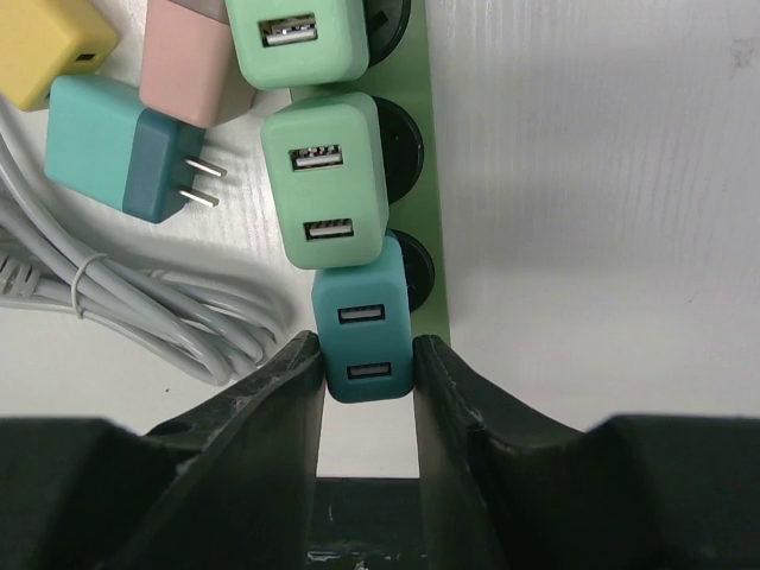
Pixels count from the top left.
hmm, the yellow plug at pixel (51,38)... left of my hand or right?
Hmm, left.
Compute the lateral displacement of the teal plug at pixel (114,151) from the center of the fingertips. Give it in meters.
Looks like 0.090 metres to the left.
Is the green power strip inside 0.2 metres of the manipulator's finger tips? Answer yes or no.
yes
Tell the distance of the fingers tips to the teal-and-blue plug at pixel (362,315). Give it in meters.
Roughly 0.027 metres.
